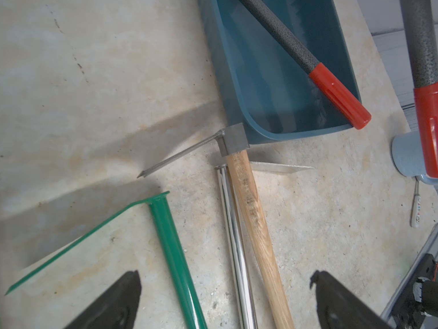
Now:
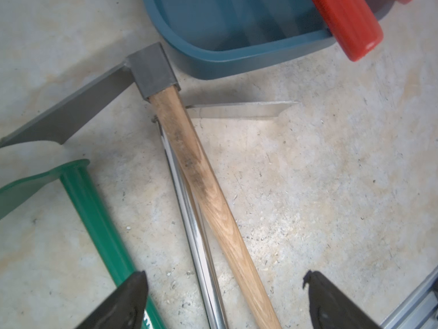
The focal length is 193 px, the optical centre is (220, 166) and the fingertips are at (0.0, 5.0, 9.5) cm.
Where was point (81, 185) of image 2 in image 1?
[165, 211]
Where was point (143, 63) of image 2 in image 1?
[232, 133]
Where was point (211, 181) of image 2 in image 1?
[262, 215]
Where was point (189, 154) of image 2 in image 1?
[251, 194]
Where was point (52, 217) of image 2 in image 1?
[127, 237]
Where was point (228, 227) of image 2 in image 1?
[269, 251]
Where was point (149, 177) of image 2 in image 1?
[204, 209]
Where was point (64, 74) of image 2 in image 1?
[153, 125]
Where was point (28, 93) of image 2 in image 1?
[125, 136]
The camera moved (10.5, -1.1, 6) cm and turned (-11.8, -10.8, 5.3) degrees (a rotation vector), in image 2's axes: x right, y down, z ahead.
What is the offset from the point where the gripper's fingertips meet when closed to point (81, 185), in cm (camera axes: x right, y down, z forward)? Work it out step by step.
In image 1: (165, 211)
Lens distortion: small
Without the rotation = (165, 211) rotated by (11.8, 10.8, -5.3) degrees = (206, 173)
Disparity in x = 206 − 81 = 125 px
Pixels from centre = 206 − 220 = -14 px
Depth = (focal length × move right − pixels from centre × move ahead) / disparity = (193 × 10.5 − (-14) × 6) / 125 = (2026.5 − (-84)) / 125 = 2110.5 / 125 = 16.9 cm
Right of the camera = (x − centre x) × depth / focal length = (81 − 220) × 16.9 / 193 = -12.2 cm
Down from the camera = (y − centre y) × depth / focal length = (185 − 166) × 16.9 / 193 = 1.7 cm
From the fingertips = (right, down, depth) − fingertips = (-12.2, 1.7, 16.9) − (0.0, 5.0, 9.5) = (-12.2, -3.3, 7.4) cm
Would the fingertips close on that exact spot? no
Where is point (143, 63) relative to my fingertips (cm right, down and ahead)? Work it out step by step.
In image 1: (232, 133)
Lens distortion: small
Without the rotation = (232, 133) rotated by (11.8, 10.8, -5.3) degrees = (266, 85)
Disparity in x = 266 − 143 = 123 px
Pixels from centre = 266 − 220 = 46 px
Depth = (focal length × move right − pixels from centre × move ahead) / disparity = (193 × 10.5 − 46 × 6) / 123 = (2026.5 − 276) / 123 = 1750.5 / 123 = 14.2 cm
Right of the camera ≈ -5.7 cm
Down from the camera ≈ -7.1 cm
From the fingertips = (right, down, depth) − fingertips = (-5.7, -7.1, 14.2) − (0.0, 5.0, 9.5) = (-5.7, -12.1, 4.7) cm
Would the fingertips close on that exact spot? no
